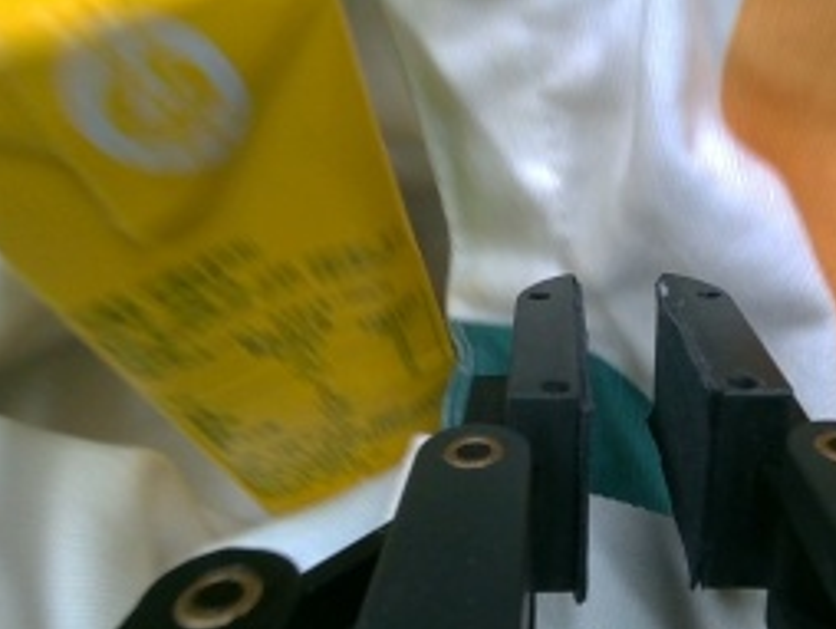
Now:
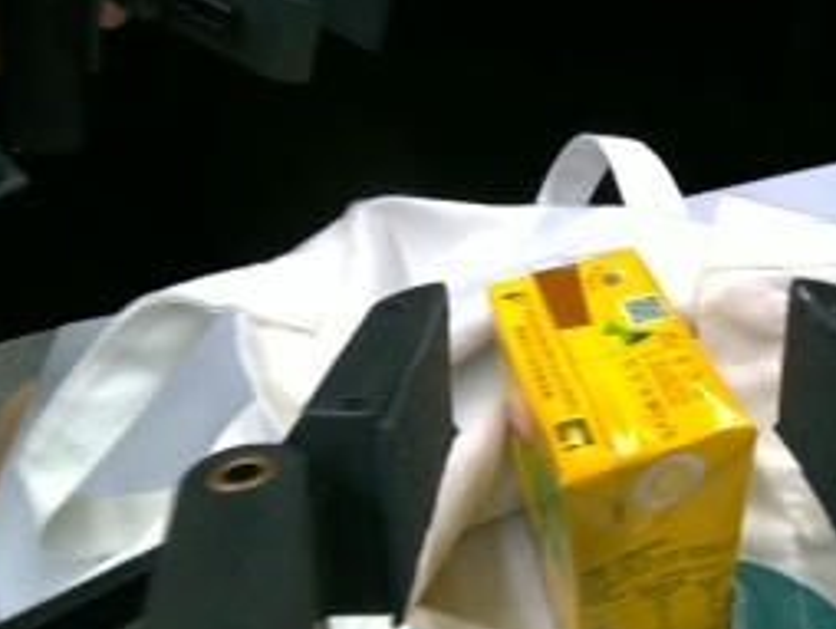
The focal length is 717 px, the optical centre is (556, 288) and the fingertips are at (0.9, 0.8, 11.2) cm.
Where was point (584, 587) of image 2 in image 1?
[106, 343]
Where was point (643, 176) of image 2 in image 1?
out of view
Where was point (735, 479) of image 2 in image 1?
[326, 100]
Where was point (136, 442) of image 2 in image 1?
out of view
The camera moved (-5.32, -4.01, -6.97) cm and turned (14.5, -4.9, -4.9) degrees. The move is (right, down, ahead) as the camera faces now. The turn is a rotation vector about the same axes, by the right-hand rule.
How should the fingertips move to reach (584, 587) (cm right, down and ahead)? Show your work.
In image 1: (106, 343)
Lens distortion: small
With the camera's turn undone = (106, 343) rotated by (-14.5, 4.9, 4.9) degrees = (159, 489)
Parallax in x = 159 - 584 = -425 px
Pixels from centre = 159 - 556 = -397 px
Depth = (focal length * move right - pixels from centre * move ahead) / parallax = (717 * (-5.32) - (-397) * (-6.97)) / (-425) = (-3814.44 - 2767.09) / (-425) = -6581.53 / (-425) = 15.5 cm
Right of the camera = (x - centre x) * depth / focal length = (584 - 556) * 15.5 / 717 = 0.6 cm
Down from the camera = (y - centre y) * depth / focal length = (587 - 288) * 15.5 / 717 = 6.5 cm
Offset = (right, down, depth) - fingertips = (0.6, 6.5, 15.5) - (0.9, 0.8, 11.2) = (-0.3, 5.7, 4.3) cm
Is that point where the fingertips would close? no
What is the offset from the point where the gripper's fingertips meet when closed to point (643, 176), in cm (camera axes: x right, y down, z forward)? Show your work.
In image 1: out of view, so can't triangulate
Estimated depth: about 30.4 cm
Right of the camera = (x - centre x) * depth / focal length = (643 - 556) * 30.4 / 717 = 3.7 cm
Down from the camera = (y - centre y) * depth / focal length = (176 - 288) * 30.4 / 717 = -4.7 cm
Offset = (right, down, depth) - fingertips = (3.7, -4.7, 30.4) - (0.9, 0.8, 11.2) = (2.8, -5.5, 19.2) cm
Is that point where the fingertips would close? no
